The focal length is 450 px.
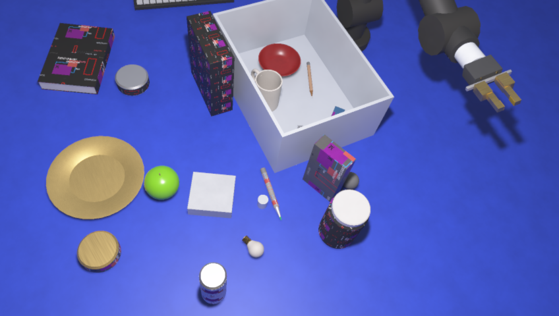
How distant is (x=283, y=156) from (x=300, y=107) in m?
0.220

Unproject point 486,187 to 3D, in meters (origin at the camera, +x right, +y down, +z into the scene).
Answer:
(0.540, 0.078, 1.189)

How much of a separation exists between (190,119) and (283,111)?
251 mm

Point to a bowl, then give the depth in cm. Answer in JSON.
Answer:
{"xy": [279, 58], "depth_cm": 132.1}

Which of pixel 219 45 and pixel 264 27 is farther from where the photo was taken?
pixel 264 27

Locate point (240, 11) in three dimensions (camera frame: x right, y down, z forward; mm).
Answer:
(-100, -381, 1183)

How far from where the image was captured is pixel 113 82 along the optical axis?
4.013 ft

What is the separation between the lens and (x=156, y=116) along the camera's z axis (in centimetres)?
118.5

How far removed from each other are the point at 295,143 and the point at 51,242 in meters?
0.582

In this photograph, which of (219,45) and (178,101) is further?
(178,101)

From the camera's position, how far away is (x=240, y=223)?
3.495 ft

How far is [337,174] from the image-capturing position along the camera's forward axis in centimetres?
100.8

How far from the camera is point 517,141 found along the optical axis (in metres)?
1.276

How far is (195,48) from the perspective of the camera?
111.2cm

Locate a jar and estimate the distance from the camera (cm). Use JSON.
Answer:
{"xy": [344, 218], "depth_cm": 93.8}

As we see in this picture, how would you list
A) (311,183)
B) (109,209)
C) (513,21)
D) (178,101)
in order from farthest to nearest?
1. (513,21)
2. (178,101)
3. (311,183)
4. (109,209)

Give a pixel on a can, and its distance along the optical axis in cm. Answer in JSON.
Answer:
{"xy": [213, 282], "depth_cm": 85.9}

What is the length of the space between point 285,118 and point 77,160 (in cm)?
53.2

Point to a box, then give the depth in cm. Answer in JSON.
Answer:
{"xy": [211, 62], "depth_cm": 102.6}

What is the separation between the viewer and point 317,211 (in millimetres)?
1102

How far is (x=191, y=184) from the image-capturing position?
1.061 m
